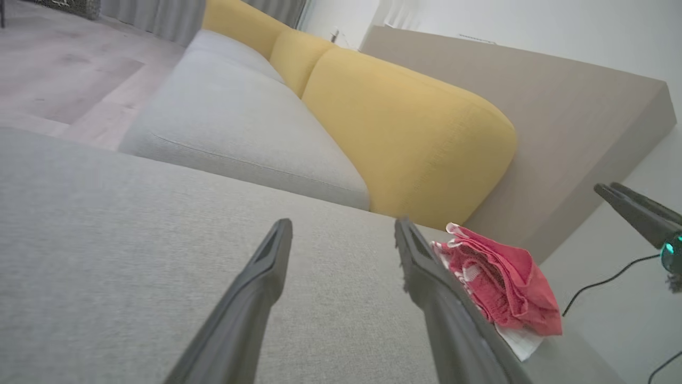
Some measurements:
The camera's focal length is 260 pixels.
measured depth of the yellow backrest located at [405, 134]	72.4 cm
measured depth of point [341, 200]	65.3 cm
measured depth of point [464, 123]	62.2 cm
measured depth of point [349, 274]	29.4 cm
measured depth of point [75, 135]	82.8 cm
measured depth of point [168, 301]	18.2 cm
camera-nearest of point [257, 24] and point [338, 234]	point [338, 234]
